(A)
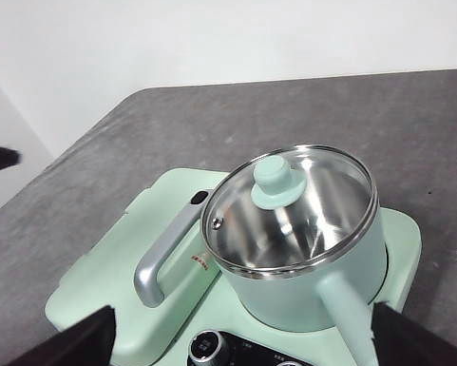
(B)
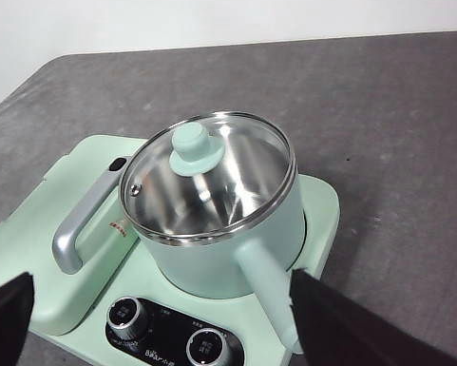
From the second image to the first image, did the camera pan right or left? left
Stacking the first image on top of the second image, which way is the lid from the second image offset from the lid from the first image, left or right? left
